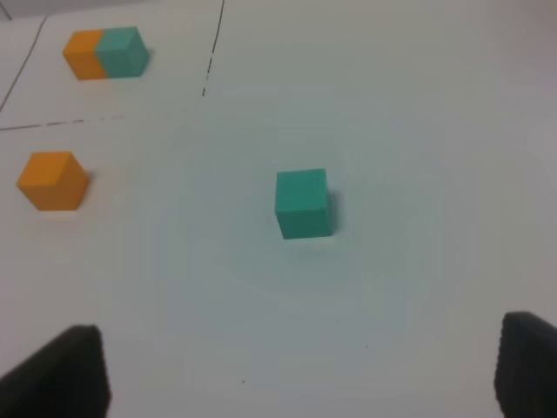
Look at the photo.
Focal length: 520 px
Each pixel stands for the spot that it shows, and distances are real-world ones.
distance between the point at (x=158, y=131) and the point at (x=206, y=55) = 5.3 inches
distance between the point at (x=160, y=179) and the point at (x=279, y=207) = 6.0 inches
distance between the point at (x=178, y=378) and the point at (x=338, y=378) = 4.4 inches
distance from camera to the point at (x=206, y=55) = 24.7 inches
the point at (x=338, y=378) vs the point at (x=370, y=68) closest = the point at (x=338, y=378)
the point at (x=158, y=131) camera depth = 21.7 inches
distance from camera to the point at (x=178, y=378) = 14.6 inches
the point at (x=160, y=179) or the point at (x=279, y=207) in front = the point at (x=279, y=207)
